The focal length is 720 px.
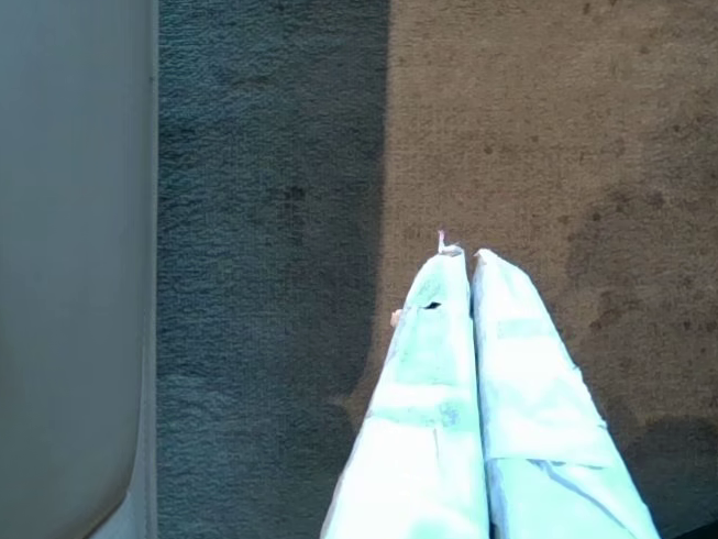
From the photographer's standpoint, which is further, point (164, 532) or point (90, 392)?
point (164, 532)

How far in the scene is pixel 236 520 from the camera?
600mm

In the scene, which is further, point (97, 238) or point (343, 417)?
point (343, 417)

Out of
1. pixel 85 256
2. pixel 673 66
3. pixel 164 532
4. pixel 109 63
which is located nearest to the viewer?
pixel 85 256

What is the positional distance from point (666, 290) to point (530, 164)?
5.87 inches

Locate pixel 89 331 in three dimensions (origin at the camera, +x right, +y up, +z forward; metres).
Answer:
(-0.120, -0.028, 0.326)

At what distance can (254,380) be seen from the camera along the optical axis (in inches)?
23.34

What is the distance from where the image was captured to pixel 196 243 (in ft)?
1.940

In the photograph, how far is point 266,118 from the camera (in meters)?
0.580

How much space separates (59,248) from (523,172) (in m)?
0.376

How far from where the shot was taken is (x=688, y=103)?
1.793ft

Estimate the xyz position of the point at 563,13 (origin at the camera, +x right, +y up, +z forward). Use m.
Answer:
(0.159, 0.197, 0.552)

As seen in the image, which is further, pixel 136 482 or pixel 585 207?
pixel 585 207

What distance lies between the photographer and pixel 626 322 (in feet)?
1.842

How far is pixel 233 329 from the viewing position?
0.592 meters

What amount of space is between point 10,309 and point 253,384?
35.3 centimetres

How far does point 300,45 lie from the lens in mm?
574

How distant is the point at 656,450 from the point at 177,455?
0.399m

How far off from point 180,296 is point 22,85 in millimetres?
351

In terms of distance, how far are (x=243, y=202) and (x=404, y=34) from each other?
183 mm

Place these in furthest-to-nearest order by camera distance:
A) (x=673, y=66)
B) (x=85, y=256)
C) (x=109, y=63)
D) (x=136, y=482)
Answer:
(x=673, y=66) > (x=136, y=482) > (x=109, y=63) > (x=85, y=256)

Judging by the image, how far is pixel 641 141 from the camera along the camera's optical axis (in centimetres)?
55.2

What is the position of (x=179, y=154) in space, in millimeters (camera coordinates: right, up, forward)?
(-143, 91, 589)
